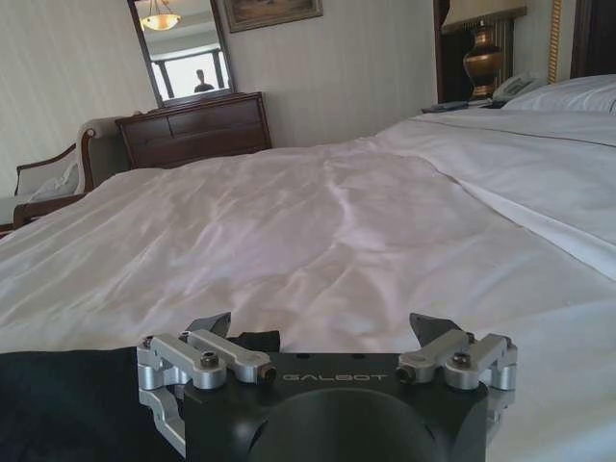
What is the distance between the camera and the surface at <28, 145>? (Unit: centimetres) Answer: 337.7 centimetres
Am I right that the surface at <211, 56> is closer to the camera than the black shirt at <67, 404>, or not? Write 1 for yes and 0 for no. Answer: 0
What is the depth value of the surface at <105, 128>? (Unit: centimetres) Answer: 280.2 centimetres
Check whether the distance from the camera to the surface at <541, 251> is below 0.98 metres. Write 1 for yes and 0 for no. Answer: 1
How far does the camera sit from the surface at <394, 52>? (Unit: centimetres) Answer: 328.1 centimetres
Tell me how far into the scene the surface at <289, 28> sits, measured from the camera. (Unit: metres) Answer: 3.182 metres
